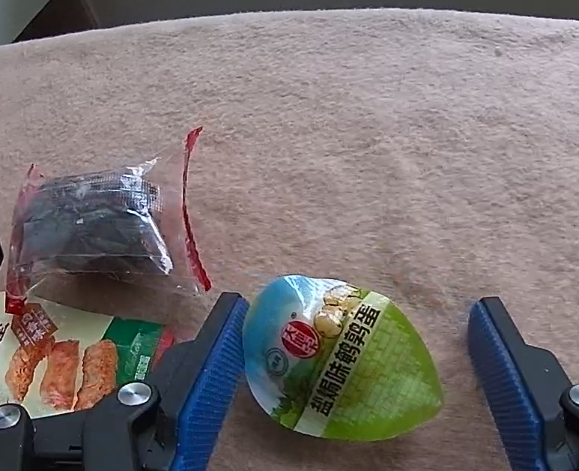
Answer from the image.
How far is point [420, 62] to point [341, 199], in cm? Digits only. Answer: 7.3
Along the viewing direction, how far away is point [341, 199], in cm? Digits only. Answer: 14.7
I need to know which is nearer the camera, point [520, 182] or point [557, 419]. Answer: point [557, 419]
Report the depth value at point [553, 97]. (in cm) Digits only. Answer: 14.8
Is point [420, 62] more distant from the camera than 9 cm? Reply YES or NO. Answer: YES
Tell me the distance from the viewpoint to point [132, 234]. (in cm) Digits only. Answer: 13.5
